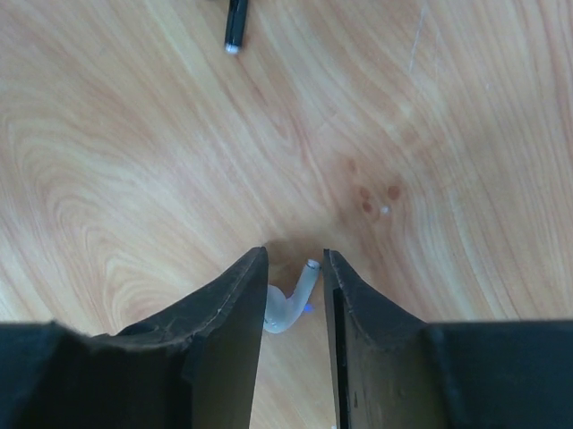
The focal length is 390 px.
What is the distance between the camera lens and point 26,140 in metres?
0.158

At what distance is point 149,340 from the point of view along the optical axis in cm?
6.5

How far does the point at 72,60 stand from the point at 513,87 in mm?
163

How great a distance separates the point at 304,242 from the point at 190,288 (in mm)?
52

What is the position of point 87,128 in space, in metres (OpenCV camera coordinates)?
(-0.077, -0.034, 0.154)

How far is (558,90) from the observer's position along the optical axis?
12.9 centimetres

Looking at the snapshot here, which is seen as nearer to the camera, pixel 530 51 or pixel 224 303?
pixel 224 303

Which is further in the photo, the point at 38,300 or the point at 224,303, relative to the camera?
the point at 38,300

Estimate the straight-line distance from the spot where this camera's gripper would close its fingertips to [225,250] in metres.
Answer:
0.029

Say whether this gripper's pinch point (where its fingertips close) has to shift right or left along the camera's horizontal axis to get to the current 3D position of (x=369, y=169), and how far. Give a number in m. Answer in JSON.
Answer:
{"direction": "right", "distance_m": 0.027}

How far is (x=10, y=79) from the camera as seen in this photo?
154 mm

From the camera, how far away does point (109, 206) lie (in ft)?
0.521

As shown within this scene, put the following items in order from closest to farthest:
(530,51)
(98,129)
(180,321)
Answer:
1. (180,321)
2. (530,51)
3. (98,129)

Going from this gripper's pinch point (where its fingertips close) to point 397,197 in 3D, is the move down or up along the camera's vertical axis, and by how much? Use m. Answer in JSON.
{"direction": "up", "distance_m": 0.024}

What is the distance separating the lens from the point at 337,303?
99 millimetres

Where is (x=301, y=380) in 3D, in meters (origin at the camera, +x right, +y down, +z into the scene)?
(0.007, 0.071, 0.163)

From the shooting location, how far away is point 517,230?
140 millimetres

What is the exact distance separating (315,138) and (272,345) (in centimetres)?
8.7

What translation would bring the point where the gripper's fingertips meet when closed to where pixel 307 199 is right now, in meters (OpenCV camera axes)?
(0.004, -0.023, -0.001)

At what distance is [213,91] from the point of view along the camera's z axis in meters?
0.145

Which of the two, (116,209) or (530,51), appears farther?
(116,209)

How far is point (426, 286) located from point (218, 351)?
3.91 inches

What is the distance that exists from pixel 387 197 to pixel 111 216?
0.362 ft

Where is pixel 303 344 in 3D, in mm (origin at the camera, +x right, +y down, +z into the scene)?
(8, 54, 160)

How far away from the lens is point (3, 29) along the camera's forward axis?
150 millimetres

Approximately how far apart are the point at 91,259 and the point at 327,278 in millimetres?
99

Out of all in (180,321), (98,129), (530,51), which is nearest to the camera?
(180,321)
